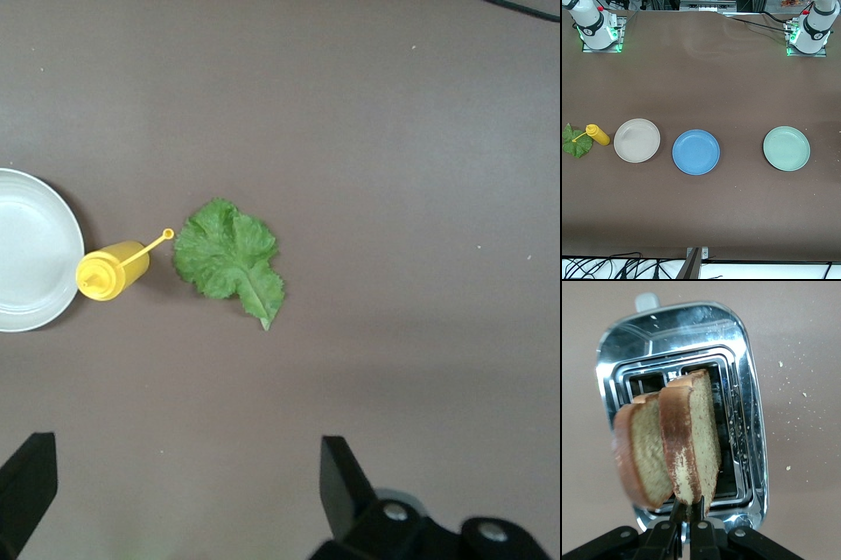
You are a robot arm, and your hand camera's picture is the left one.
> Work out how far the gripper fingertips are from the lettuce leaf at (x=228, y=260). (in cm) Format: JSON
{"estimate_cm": 39.4}
